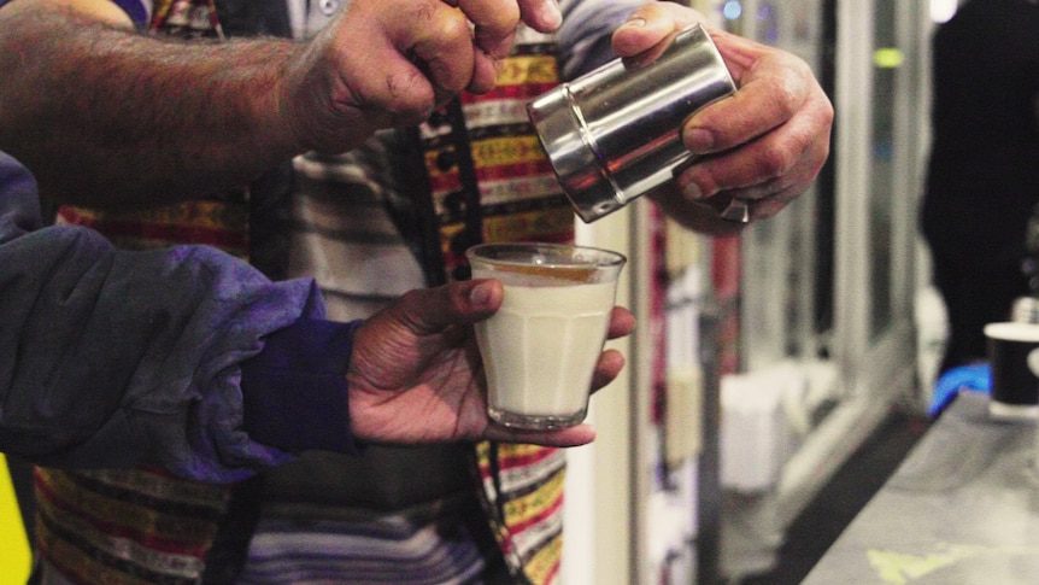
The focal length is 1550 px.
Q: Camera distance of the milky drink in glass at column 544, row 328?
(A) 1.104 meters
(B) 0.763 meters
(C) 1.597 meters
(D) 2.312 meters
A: B
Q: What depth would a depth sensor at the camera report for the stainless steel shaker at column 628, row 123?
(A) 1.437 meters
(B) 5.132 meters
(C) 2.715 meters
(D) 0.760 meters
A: D
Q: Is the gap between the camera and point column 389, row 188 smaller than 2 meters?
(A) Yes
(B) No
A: A
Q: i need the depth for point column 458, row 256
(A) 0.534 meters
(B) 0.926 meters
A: B
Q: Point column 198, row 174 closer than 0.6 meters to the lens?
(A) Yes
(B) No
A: B
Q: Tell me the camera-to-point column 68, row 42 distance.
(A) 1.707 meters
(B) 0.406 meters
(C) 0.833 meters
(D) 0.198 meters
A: C
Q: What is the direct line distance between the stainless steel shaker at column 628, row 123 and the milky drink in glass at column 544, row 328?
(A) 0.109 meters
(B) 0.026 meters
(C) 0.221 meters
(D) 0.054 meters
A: A
